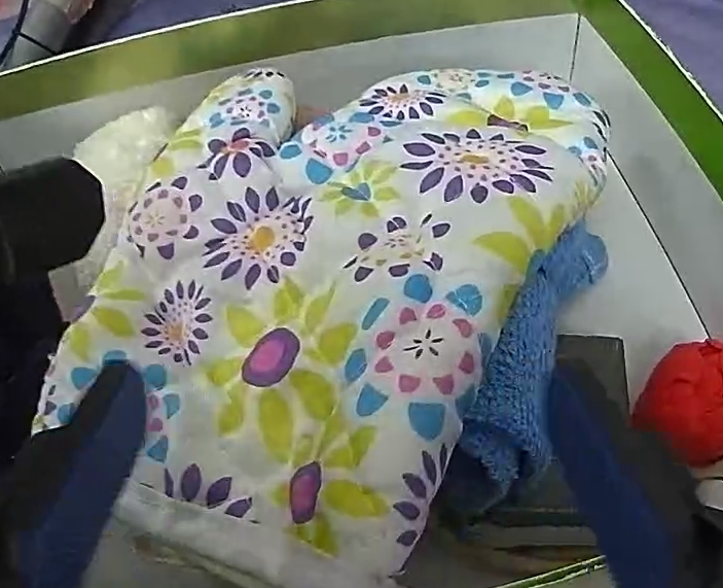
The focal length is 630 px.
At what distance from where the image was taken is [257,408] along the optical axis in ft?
0.481

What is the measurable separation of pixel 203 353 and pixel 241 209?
0.045m

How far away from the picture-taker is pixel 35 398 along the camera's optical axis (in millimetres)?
168

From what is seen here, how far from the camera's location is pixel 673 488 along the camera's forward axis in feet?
0.265

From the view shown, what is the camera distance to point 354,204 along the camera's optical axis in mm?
170

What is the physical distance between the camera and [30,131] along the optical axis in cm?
23.7

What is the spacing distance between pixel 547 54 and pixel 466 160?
112mm

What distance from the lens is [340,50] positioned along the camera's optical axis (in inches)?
9.71

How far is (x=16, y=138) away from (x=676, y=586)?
0.272 metres

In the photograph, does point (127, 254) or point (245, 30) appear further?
point (245, 30)

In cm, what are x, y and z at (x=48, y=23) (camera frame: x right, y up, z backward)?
(-17.9, 14.8, -30.4)

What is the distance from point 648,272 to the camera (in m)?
0.209

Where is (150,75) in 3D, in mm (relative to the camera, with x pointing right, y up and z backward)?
(-87, 88, -239)

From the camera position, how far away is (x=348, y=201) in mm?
171

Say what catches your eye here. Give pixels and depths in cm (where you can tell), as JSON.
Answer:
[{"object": "green-rimmed open box", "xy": [690, 114], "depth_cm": 18.5}, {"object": "flowery mitt", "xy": [324, 260], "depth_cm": 16.4}, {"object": "red ball", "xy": [699, 399], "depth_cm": 17.0}, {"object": "blue cloth", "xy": [535, 362]}]

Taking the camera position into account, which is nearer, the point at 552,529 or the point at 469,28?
the point at 552,529

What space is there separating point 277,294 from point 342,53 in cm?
13.0

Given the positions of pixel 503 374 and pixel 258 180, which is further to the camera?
pixel 258 180
